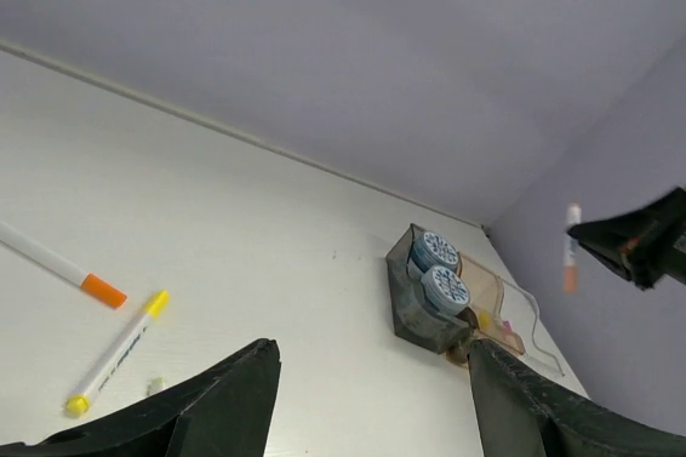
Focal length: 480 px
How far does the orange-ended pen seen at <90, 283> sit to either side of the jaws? Left 0.218 m.
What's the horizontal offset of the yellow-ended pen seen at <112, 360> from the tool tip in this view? Left 0.187 m.
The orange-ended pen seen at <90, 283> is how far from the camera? 0.351 m.
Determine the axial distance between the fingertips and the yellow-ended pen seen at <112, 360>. 0.089 m.
